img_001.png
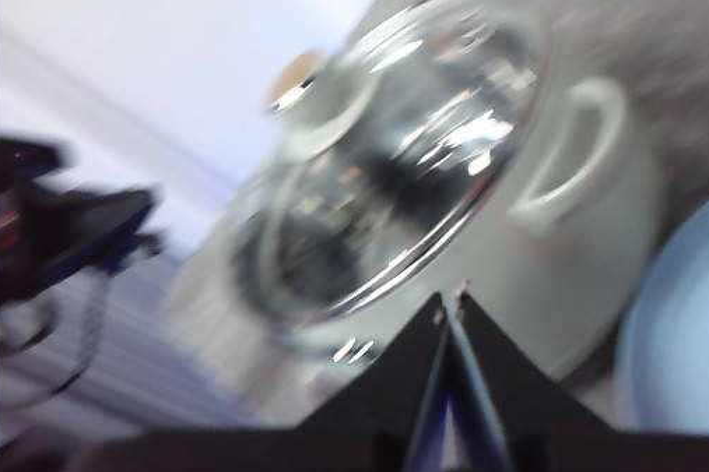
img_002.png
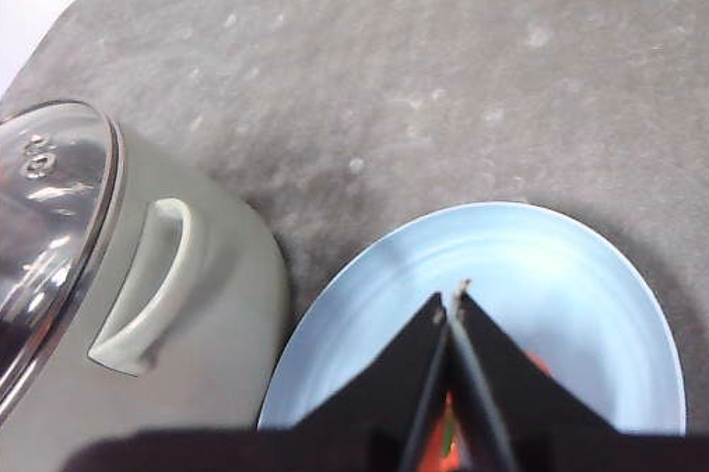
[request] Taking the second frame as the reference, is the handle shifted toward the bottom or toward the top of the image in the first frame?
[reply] toward the top
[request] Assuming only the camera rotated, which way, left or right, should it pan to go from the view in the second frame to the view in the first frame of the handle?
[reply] left
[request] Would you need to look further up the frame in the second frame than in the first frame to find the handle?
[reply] no
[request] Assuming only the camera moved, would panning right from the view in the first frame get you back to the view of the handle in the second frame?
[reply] yes
